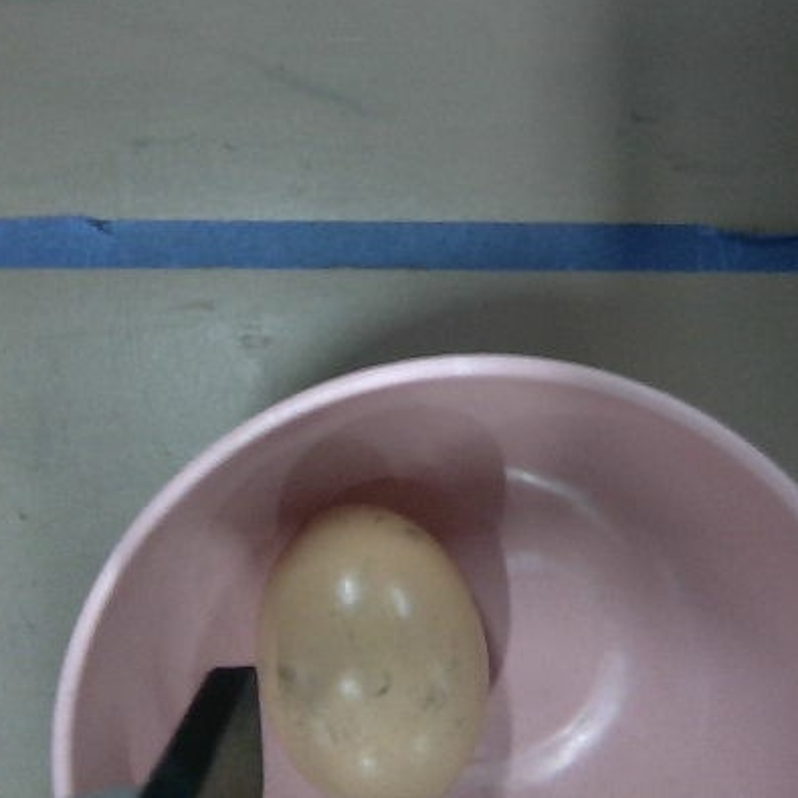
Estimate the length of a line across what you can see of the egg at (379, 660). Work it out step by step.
Real size ≈ 4.1 cm
Opposite edges: (259, 660), (487, 660)
Size in the image = 487 - 259 = 228 px
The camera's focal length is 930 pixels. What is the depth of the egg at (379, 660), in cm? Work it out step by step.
Distance from the camera = focal length × real size / size in the image = 930 × 4.1 / 228 = 16.7 cm
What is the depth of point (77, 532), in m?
0.199
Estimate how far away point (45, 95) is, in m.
0.188
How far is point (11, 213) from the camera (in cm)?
19.1
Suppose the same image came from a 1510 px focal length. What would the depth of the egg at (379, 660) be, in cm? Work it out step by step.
Distance from the camera = focal length × real size / size in the image = 1510 × 4.1 / 228 = 27.2 cm
